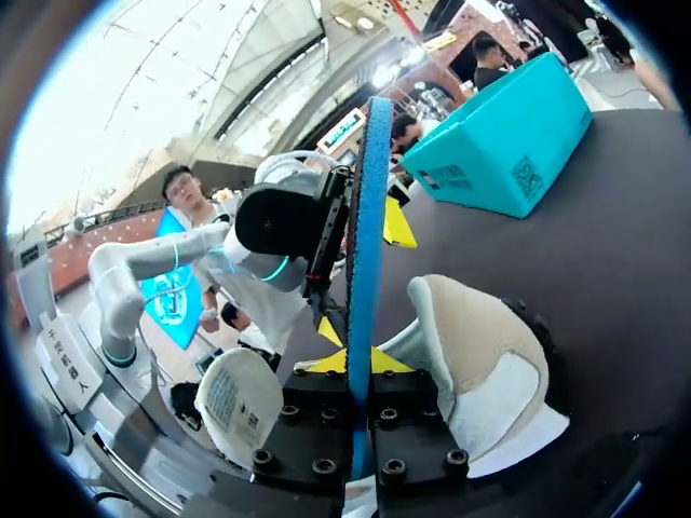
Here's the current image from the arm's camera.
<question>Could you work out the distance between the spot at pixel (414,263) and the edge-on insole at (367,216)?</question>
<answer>~35.1 centimeters</answer>
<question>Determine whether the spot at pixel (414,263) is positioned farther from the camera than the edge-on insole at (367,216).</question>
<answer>yes</answer>
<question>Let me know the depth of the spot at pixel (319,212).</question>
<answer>~20.8 centimeters</answer>
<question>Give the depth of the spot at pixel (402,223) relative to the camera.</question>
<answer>~13.8 centimeters</answer>
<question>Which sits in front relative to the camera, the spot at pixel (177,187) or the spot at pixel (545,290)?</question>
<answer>the spot at pixel (545,290)</answer>
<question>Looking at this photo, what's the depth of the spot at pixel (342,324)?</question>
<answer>~17.5 centimeters</answer>
